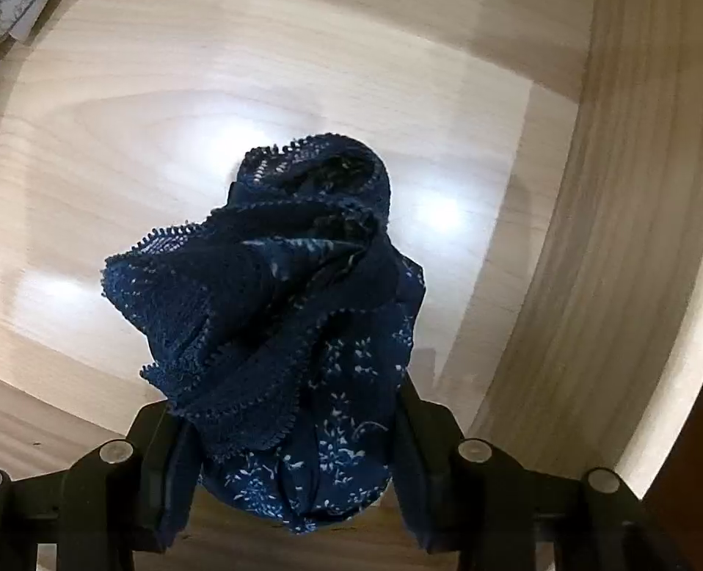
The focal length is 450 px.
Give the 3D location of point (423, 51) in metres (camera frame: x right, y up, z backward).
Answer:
(0.023, 0.068, -0.119)

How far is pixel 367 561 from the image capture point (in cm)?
13.8

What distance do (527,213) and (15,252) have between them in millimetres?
168

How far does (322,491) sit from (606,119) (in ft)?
0.394

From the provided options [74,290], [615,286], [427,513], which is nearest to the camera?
[427,513]

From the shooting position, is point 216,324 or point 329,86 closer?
point 216,324

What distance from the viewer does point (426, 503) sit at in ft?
0.225

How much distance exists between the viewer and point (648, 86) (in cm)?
8.9

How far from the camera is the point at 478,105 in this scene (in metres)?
0.124

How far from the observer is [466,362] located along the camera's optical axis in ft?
0.468

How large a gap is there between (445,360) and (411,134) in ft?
0.230

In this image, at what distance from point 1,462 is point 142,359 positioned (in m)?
0.065

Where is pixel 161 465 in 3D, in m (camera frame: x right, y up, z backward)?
(-0.032, -0.032, -0.069)

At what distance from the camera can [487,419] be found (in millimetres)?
141

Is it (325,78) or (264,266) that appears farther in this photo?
(325,78)

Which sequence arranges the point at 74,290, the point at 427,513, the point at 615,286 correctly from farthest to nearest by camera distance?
the point at 74,290 → the point at 615,286 → the point at 427,513

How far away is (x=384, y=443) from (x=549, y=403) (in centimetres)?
5.0

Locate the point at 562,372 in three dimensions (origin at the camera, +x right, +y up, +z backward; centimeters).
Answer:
(5.6, -2.3, -10.9)

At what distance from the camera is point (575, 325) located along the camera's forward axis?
108mm

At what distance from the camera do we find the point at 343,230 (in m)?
0.085

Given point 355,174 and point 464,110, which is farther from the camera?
point 464,110

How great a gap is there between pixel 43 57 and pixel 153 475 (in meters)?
0.130

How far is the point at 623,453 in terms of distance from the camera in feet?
0.249
